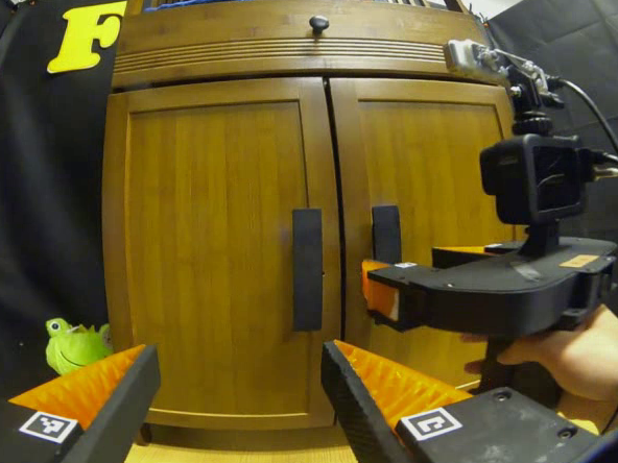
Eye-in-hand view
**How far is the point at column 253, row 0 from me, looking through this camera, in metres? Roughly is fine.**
Measured from the camera, the point at column 253, row 0 is 0.37 m away.

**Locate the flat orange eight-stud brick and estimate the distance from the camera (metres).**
I don't see a flat orange eight-stud brick.

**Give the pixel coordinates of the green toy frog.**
column 75, row 344

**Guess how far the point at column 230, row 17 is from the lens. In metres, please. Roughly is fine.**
In camera coordinates, the point at column 230, row 17 has a depth of 0.36 m.

